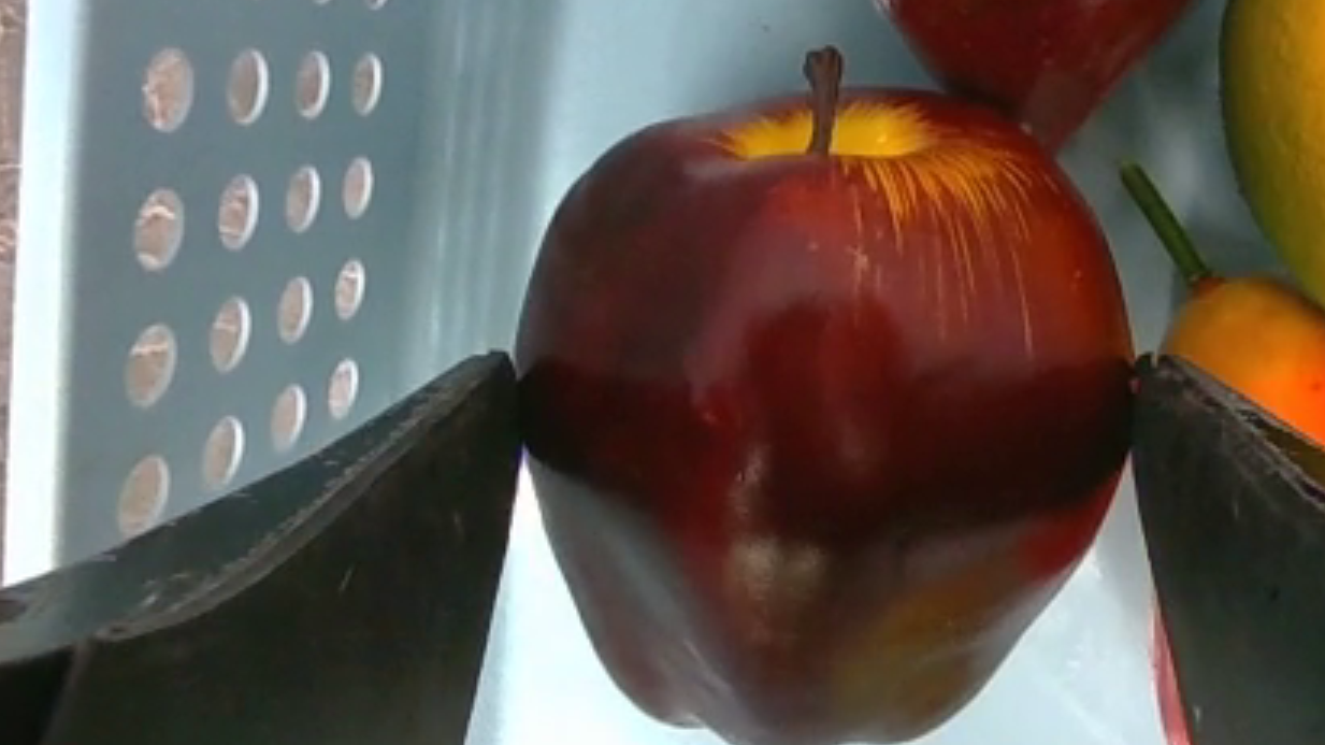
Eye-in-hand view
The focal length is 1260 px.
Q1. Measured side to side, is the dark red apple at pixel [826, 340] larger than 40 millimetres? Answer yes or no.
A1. Yes

